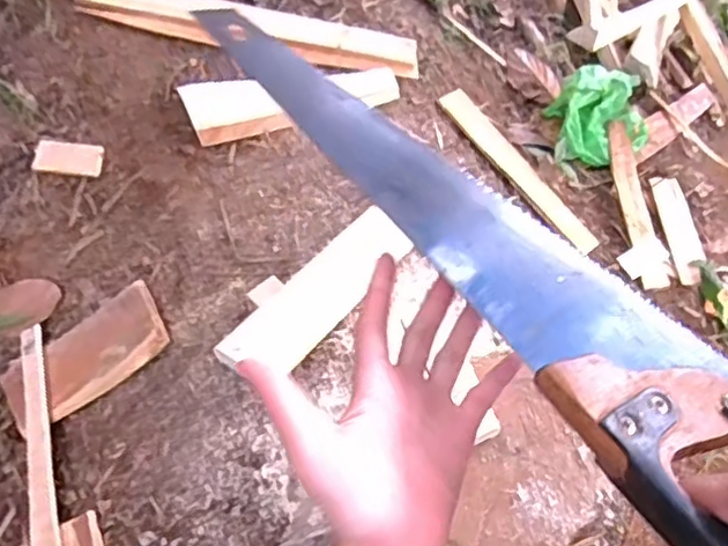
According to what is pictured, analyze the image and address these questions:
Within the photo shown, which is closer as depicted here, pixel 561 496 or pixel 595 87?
pixel 561 496

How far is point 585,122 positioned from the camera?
41.19 inches

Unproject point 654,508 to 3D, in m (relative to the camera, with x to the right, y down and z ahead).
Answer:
(0.141, 0.115, 0.308)

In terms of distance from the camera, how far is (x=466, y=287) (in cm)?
39.3

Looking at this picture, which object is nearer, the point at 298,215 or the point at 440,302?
the point at 440,302

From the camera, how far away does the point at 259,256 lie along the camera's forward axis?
81.8 centimetres

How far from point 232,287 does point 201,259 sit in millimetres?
53

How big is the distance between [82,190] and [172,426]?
1.026ft

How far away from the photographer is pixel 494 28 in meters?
1.13

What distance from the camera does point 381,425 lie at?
1.232 feet

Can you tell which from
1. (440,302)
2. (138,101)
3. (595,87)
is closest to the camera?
(440,302)

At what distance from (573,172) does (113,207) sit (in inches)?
23.59

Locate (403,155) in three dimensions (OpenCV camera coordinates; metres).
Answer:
(0.029, -0.075, 0.464)

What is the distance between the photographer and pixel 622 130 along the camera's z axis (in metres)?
1.07

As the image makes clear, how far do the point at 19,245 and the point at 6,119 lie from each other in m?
0.16

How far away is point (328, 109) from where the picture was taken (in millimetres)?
467

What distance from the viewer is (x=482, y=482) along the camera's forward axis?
1.722ft

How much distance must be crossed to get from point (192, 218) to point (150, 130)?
0.13 metres

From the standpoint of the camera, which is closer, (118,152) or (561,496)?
(561,496)

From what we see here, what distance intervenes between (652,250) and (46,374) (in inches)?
29.89

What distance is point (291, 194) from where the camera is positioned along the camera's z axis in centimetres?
86.3

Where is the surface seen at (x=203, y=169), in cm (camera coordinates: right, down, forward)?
(-17.6, -11.6, 88.7)

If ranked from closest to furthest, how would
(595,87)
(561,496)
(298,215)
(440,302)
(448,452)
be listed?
(448,452) < (440,302) < (561,496) < (298,215) < (595,87)
